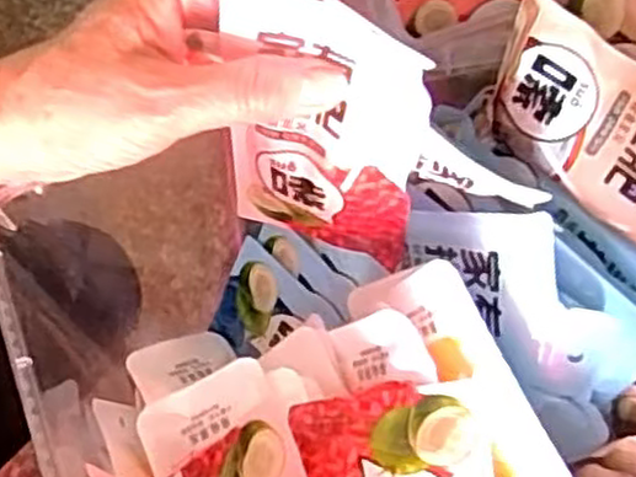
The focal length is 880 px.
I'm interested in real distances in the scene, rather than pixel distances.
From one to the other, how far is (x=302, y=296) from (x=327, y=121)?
0.107m

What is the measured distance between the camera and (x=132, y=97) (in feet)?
0.886

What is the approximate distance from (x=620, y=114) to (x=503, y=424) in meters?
0.125

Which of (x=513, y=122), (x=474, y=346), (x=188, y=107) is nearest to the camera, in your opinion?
(x=188, y=107)

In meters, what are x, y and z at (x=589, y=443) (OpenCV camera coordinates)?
(0.105, 0.080, 0.344)

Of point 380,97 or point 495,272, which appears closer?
point 380,97

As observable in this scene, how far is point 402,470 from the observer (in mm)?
302

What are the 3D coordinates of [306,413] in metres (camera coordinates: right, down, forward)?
(-0.004, 0.065, 0.322)

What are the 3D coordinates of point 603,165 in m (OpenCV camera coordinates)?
(0.109, -0.028, 0.349)

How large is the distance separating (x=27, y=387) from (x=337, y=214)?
0.434 feet

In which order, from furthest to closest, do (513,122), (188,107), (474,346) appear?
1. (513,122)
2. (474,346)
3. (188,107)

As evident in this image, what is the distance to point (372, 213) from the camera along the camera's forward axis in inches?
13.25

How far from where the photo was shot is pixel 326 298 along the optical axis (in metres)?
0.376

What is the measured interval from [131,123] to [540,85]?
0.169 m

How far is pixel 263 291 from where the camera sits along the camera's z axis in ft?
1.284

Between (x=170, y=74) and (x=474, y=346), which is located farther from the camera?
(x=474, y=346)

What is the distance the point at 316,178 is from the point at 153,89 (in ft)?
0.255

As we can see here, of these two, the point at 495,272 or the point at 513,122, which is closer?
the point at 495,272

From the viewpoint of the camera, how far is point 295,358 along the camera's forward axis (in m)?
0.345

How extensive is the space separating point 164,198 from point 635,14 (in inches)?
30.75

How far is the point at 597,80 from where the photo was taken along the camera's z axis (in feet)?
1.121

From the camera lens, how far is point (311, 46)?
28.0 cm

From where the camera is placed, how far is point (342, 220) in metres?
0.347
